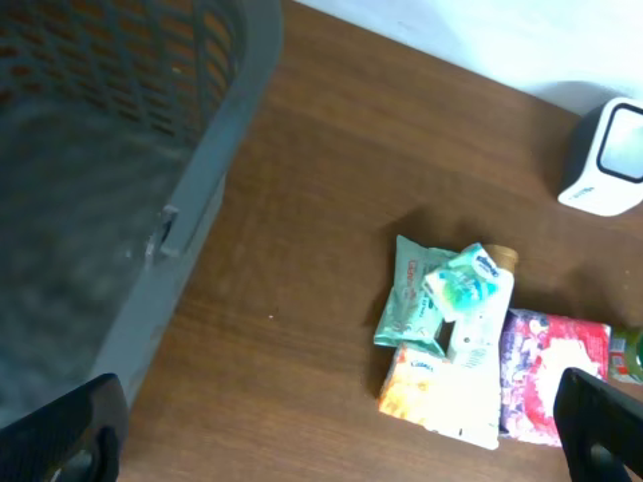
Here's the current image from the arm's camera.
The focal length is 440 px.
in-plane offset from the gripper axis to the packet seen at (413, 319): 3 inches right, 8 inches down
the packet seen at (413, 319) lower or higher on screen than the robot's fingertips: higher
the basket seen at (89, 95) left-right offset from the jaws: 10 inches left
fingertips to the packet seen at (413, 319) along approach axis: 12 inches
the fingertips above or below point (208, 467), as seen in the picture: above
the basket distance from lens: 17 inches
